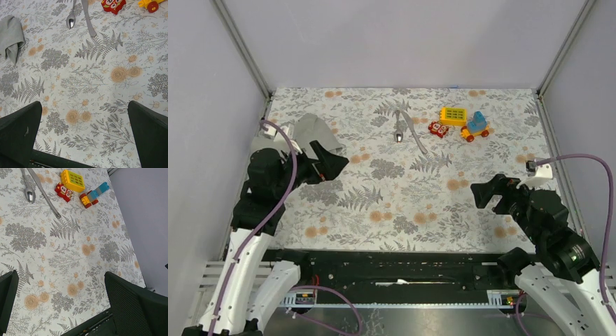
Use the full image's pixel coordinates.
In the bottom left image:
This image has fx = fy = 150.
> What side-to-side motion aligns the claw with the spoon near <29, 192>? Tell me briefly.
Approximately 0.108 m left.
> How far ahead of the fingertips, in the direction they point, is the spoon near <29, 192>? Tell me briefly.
Looks like 0.385 m.
